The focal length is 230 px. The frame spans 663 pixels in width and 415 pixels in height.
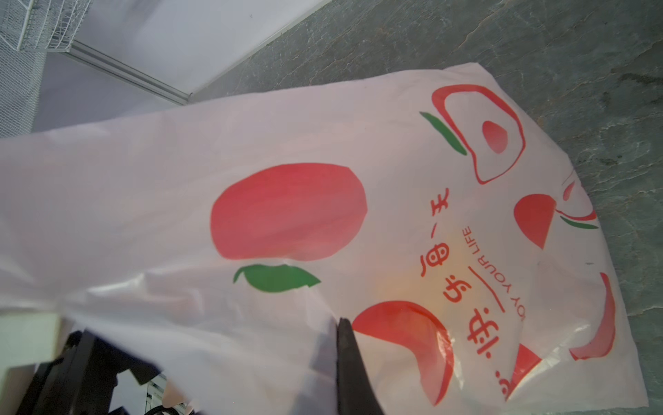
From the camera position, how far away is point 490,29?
0.921ft

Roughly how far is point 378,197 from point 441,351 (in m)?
0.078

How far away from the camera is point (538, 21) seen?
0.256 m

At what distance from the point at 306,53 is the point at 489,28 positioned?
304 millimetres

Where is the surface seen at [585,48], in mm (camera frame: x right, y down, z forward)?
(251, -143, 232)

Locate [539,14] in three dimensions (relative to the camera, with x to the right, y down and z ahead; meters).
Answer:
(0.226, -0.192, 0.256)

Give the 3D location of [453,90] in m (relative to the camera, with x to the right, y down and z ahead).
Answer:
(0.085, -0.074, 0.167)

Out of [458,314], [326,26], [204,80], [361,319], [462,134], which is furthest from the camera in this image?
[204,80]

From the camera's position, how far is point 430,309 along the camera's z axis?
12.3cm

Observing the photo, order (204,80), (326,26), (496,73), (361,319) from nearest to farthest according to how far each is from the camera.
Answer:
(361,319) < (496,73) < (326,26) < (204,80)

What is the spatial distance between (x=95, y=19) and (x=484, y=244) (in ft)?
2.689

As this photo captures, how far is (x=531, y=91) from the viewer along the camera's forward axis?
25.2 centimetres

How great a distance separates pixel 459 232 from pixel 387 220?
0.171ft

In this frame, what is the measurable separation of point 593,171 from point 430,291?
8.84 inches

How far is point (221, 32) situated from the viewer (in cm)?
53.5

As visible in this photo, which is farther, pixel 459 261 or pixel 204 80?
pixel 204 80

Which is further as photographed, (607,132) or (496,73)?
(496,73)

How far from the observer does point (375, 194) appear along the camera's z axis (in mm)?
122

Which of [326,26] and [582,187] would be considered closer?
[582,187]

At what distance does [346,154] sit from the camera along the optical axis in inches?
4.69

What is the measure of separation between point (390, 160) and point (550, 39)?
27.4cm

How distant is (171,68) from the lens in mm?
646

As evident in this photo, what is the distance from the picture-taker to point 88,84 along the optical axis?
1.926 ft
